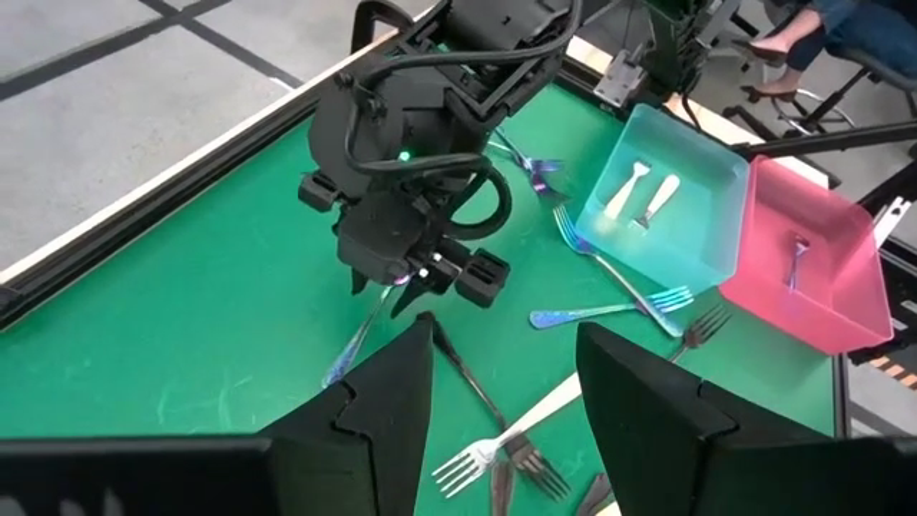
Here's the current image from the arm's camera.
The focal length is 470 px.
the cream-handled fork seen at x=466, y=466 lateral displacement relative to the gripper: Left by 0.8cm.
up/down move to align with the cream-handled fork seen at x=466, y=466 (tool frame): Down by 24.1cm.
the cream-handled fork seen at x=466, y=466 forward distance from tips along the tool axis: 21.3cm.
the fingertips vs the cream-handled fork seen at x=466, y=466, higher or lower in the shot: Higher.
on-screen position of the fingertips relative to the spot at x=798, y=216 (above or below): Below.
